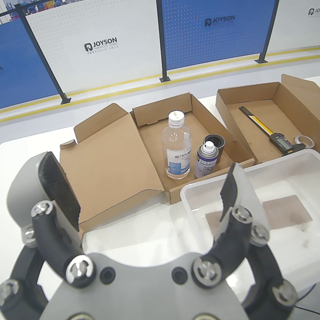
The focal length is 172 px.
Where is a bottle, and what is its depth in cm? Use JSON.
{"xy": [175, 149], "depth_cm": 36.7}
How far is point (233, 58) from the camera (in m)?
2.50
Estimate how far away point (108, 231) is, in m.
0.39
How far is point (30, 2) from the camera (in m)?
1.70
